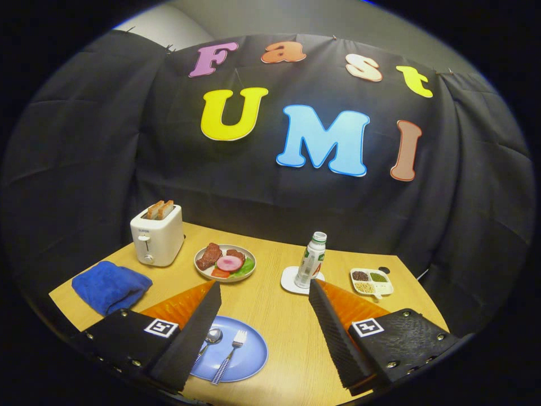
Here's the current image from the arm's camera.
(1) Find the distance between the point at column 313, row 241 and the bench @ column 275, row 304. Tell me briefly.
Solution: They're about 22.3 centimeters apart.
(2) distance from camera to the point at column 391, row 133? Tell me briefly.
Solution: Somewhere near 57.6 centimeters.
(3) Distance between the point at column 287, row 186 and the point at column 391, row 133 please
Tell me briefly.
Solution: I get 52.8 centimeters.
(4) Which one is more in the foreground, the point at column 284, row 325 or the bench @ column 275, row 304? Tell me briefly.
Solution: That would be the point at column 284, row 325.
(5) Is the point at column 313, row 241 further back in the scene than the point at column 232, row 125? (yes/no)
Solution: No
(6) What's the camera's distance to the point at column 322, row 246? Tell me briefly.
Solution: 45.5 centimeters.
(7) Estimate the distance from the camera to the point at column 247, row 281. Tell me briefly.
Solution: Roughly 50.0 centimeters from the viewpoint.
